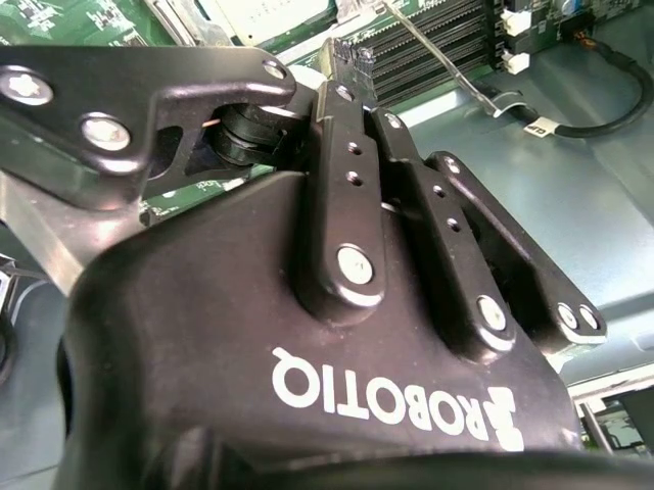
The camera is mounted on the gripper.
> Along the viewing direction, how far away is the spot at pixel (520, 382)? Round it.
0.08 metres
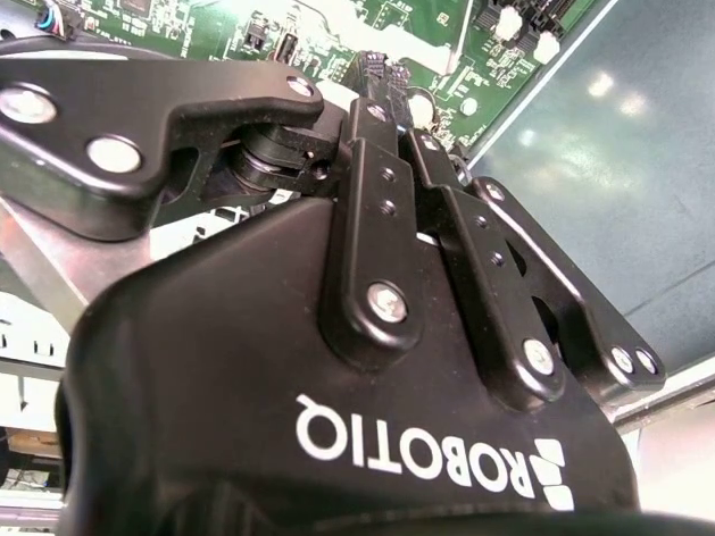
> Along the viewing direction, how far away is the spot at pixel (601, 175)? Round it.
0.16 metres
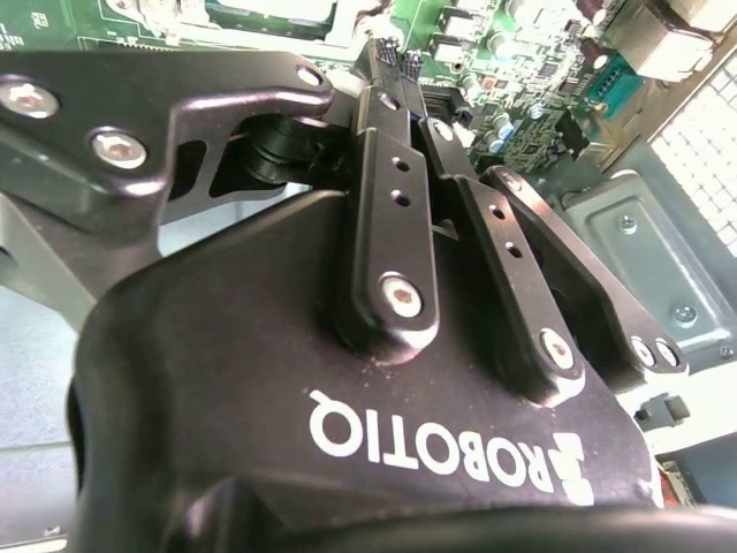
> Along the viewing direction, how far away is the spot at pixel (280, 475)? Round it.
0.06 metres
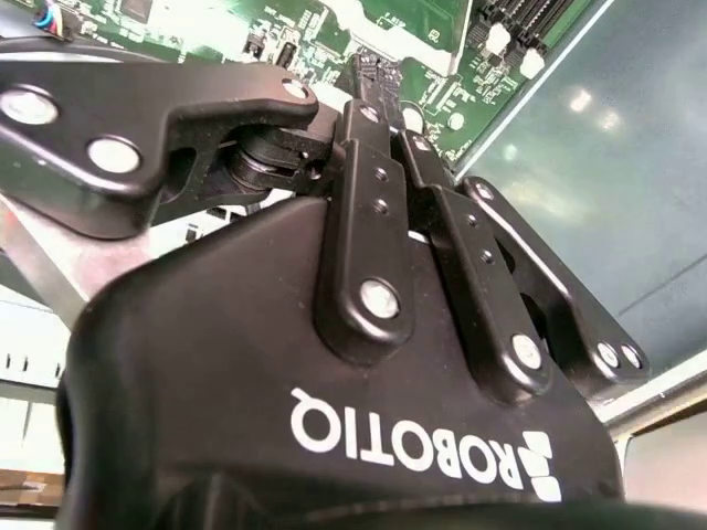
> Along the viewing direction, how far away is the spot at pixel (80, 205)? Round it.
0.07 metres
